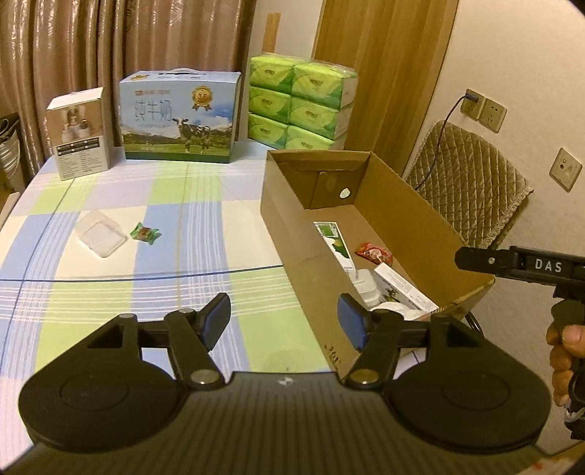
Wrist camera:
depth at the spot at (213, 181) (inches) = 22.6
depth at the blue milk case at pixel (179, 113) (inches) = 21.1
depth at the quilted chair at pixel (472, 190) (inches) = 27.0
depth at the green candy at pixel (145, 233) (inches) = 16.8
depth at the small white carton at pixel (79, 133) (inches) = 17.4
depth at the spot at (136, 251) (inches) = 15.5
